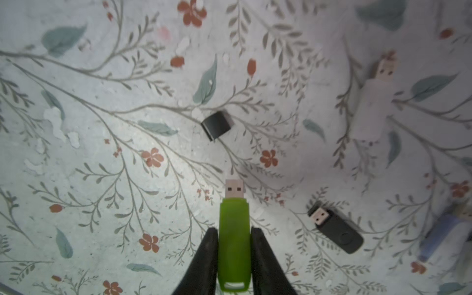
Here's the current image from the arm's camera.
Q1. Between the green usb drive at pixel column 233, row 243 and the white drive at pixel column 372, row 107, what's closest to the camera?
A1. the green usb drive

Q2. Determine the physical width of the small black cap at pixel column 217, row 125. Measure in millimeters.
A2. 17 mm

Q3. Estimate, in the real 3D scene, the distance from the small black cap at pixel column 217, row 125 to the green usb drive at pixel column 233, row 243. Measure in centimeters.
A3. 6.7 cm

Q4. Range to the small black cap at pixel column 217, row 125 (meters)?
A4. 0.113 m

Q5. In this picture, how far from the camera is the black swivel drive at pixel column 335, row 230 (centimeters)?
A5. 13.6 cm

